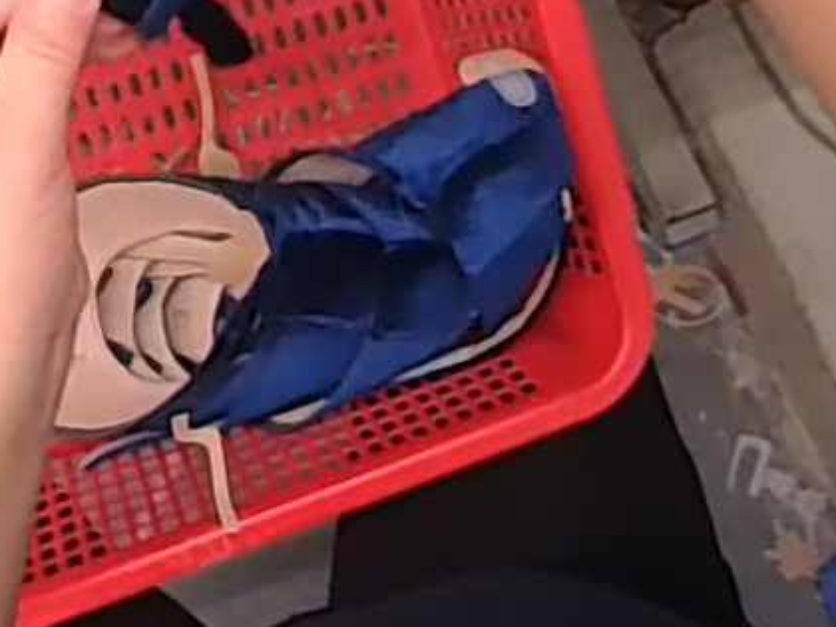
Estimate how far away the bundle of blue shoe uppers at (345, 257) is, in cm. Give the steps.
Opposite edges: (76, 342), (572, 181)
Physical span ≈ 24.2 cm
Apparent span = sqrt((572 - 76)^2 + (342 - 181)^2) = 521 px
Focal length ≈ 1360 px
Depth = focal length * physical span / apparent span = 1360 * 24.2 / 521 = 63.2 cm
